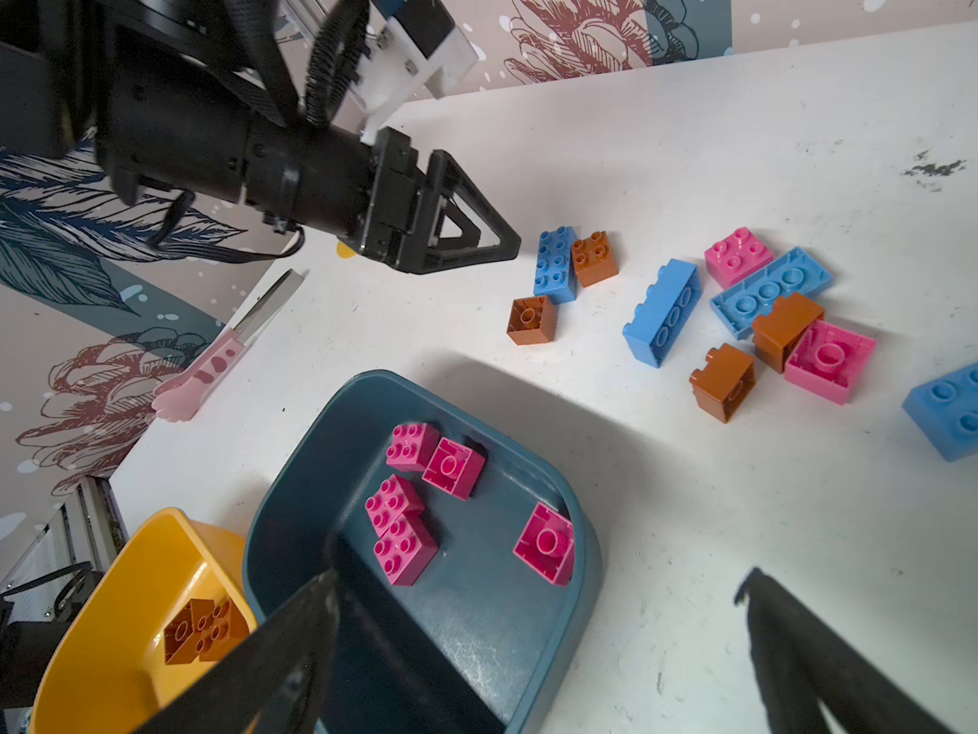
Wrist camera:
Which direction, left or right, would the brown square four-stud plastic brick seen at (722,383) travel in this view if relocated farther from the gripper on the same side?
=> Right
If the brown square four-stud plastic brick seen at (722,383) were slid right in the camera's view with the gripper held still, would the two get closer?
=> No
